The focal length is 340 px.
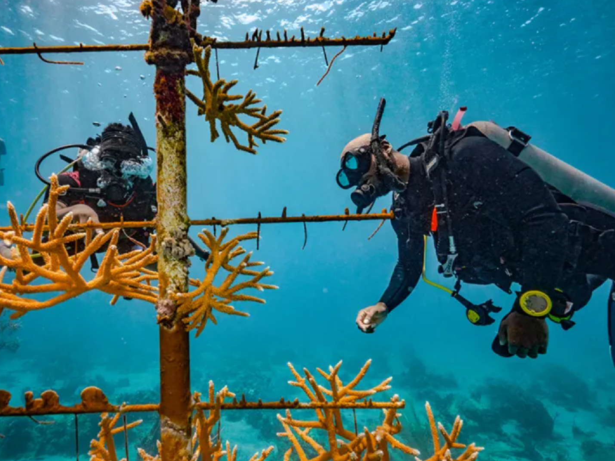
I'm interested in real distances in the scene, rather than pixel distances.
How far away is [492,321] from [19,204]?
86.9 meters

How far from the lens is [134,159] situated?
393cm

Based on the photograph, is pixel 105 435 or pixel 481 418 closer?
pixel 105 435

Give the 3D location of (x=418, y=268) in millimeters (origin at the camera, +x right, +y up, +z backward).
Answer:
(1374, -484, -4523)

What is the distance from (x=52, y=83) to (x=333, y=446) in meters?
35.6

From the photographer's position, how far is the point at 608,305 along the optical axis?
195 inches

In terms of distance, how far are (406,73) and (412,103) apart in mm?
6085

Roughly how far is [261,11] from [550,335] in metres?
61.3

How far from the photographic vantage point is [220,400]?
2.12 meters

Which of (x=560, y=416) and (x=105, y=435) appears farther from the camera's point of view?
(x=560, y=416)

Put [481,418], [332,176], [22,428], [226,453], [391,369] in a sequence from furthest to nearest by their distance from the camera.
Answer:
1. [332,176]
2. [391,369]
3. [481,418]
4. [22,428]
5. [226,453]

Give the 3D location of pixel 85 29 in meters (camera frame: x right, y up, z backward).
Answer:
(-15.29, 13.80, -21.54)

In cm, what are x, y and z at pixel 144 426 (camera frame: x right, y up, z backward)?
(-602, -715, -1193)

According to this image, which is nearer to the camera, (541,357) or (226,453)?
(226,453)

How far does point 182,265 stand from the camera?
2.00 m

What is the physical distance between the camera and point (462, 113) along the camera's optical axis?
438 cm

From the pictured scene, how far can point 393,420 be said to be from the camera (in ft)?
8.64

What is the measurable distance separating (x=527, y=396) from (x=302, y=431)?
19.6m

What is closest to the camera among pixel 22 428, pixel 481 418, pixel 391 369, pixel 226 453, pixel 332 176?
pixel 226 453

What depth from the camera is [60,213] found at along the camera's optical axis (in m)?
2.69

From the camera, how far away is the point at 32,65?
2392 centimetres

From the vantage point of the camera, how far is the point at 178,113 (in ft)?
6.44

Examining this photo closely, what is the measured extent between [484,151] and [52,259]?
3757 mm
